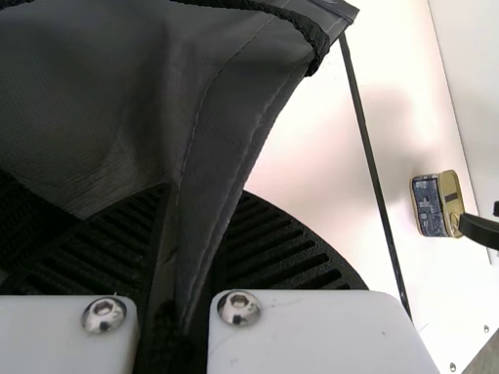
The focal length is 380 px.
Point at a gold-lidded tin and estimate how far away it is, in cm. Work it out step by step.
Position in the image: (436, 191)
Opposite edges: (432, 174), (444, 236)
Size in the image = √((444 − 432)² + (236 − 174)²) = 63 px
Real size ≈ 9.2 cm
Depth = focal length × real size / size in the image = 380 × 9.2 / 63 = 55.5 cm
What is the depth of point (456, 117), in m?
0.71
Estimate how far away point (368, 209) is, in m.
0.51
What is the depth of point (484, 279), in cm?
67.6
